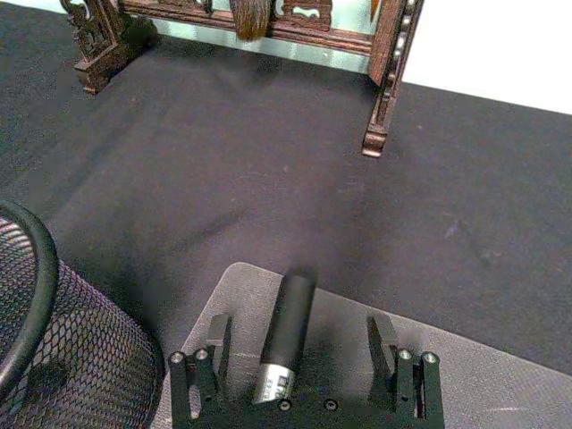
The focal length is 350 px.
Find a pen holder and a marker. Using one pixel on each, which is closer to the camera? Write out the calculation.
Pen holder: pixel (90, 376), depth ≈ 11.8 cm
Marker: pixel (286, 335), depth ≈ 16.3 cm
Compare the depths: 11.8 < 16.3
Answer: pen holder
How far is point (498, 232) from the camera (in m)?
0.215
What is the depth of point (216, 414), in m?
0.115
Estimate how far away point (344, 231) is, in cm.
21.9
